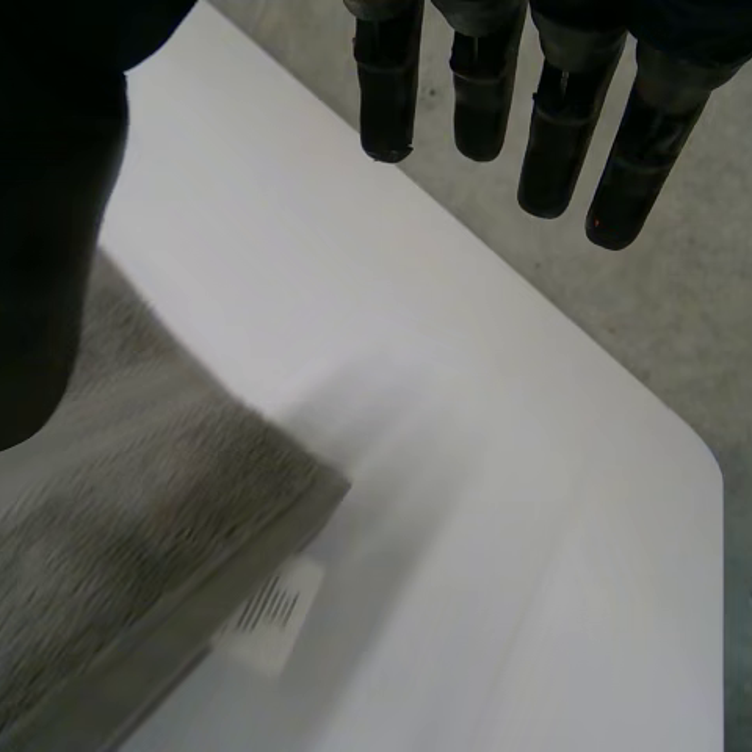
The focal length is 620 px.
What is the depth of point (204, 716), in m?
0.20
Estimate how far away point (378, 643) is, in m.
0.25
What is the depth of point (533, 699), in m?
0.28
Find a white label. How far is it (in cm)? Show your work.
Pixel: (259, 635)
Opposite edges: (243, 663), (296, 556)
Size in the image = √((296 - 243)² + (663 - 556)²) = 119 px
Real size ≈ 4.7 cm
Depth = focal length × real size / size in the image = 620 × 4.7 / 119 = 24.5 cm
